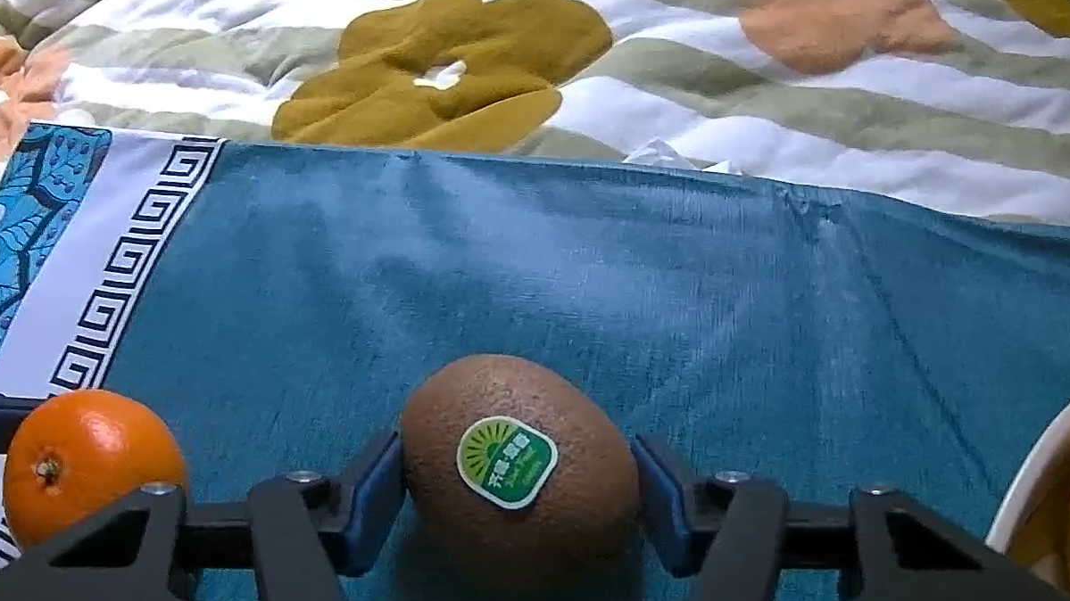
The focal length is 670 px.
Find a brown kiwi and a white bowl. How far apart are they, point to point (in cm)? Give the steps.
Brown kiwi: at (519, 465), depth ≈ 12.2 cm
White bowl: at (1040, 464), depth ≈ 12.5 cm
Offset in the image plane ≈ 13.3 cm
Depth offset = 12.5 - 12.2 = 0.3 cm
Distance = sqrt(offset in the image plane^2 + depth offset^2) = sqrt(13.3^2 + 0.3^2) = 13.3 cm
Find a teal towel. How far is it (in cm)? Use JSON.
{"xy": [593, 276], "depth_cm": 20.8}
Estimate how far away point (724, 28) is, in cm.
56.4
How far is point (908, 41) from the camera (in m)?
0.552
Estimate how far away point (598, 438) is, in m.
0.129
